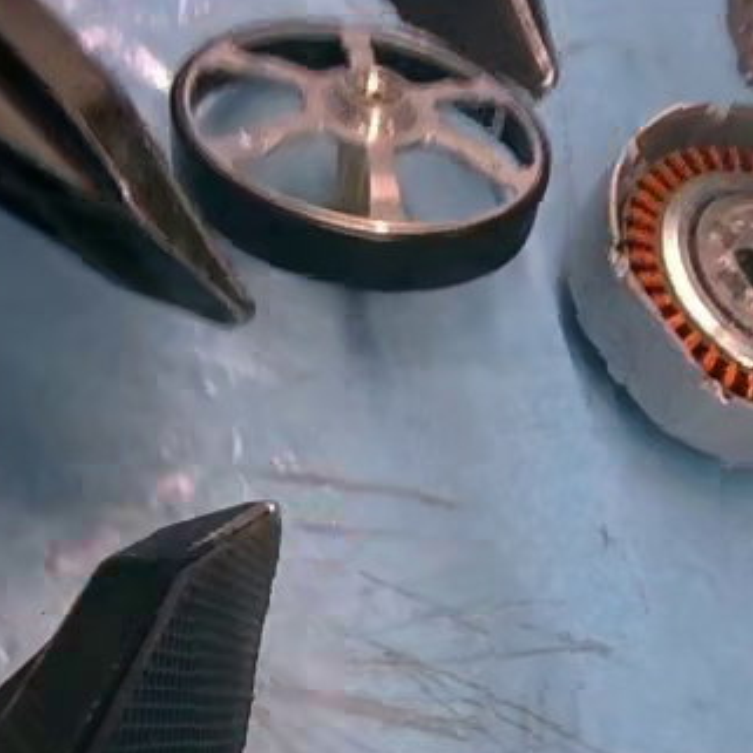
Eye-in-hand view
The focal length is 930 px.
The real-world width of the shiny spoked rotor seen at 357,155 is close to 0.079 meters.
